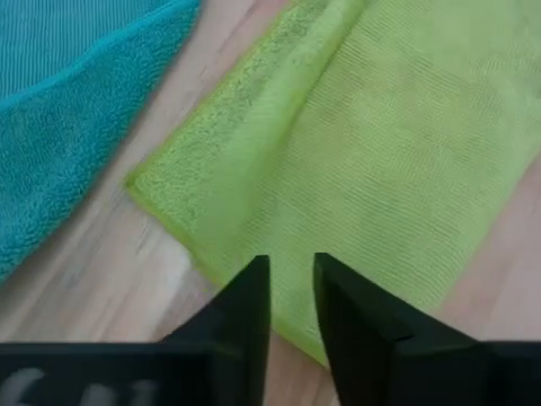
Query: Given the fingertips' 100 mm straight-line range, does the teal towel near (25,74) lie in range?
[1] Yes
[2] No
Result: 2
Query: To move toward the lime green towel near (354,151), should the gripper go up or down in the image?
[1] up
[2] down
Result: 1
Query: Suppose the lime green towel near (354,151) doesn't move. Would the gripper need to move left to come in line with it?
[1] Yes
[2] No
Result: 2
